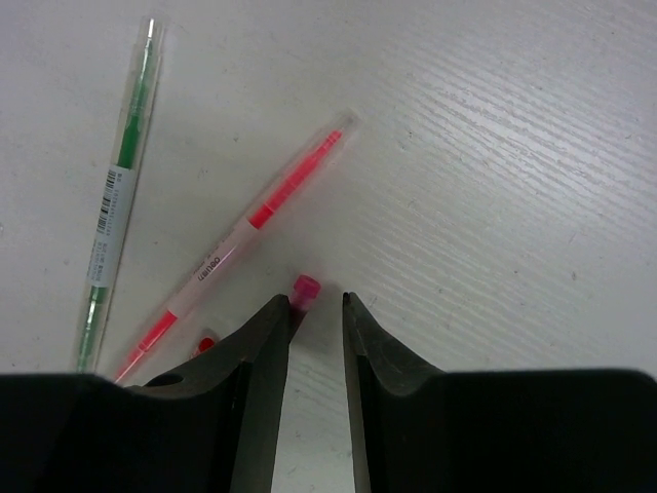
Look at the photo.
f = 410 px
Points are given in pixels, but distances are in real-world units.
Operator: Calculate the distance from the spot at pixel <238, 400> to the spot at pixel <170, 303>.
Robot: around 9.9 cm
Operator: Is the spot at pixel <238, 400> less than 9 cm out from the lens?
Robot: yes
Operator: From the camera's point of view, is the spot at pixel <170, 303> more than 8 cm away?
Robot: yes
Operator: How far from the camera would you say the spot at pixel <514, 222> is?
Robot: around 14.7 cm
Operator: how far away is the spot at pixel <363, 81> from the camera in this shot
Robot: around 14.2 cm
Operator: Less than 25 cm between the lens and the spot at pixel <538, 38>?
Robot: yes
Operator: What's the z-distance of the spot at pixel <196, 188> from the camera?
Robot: around 15.4 cm
